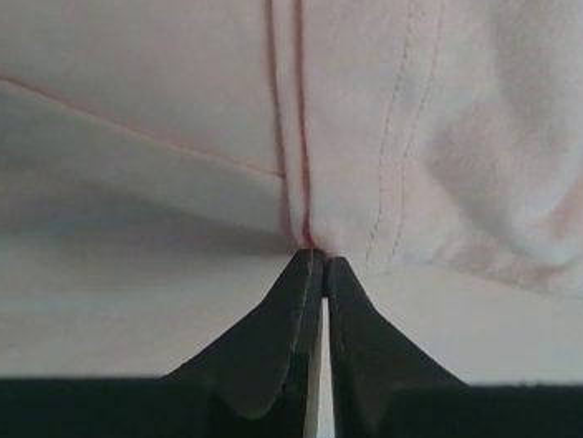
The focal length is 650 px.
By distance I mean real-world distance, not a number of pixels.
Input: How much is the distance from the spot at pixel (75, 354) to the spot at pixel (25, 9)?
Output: 8.9 cm
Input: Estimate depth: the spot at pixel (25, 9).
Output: 10.4 cm
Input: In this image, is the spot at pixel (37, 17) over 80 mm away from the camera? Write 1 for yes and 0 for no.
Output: 1
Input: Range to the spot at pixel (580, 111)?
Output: 14.2 cm
